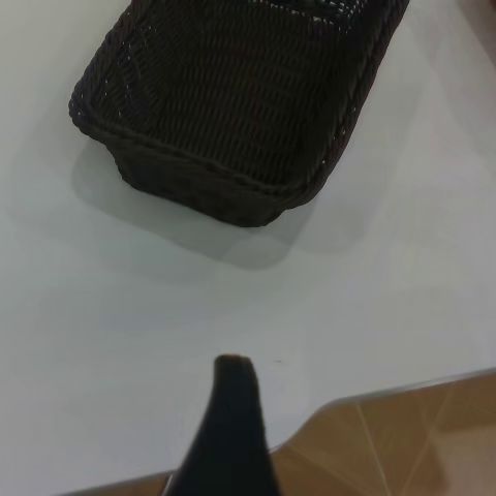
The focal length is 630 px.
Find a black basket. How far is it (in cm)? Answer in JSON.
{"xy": [239, 102], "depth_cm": 58.9}
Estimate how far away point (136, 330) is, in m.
0.499
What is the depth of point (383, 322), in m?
0.499
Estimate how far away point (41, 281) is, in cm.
51.8
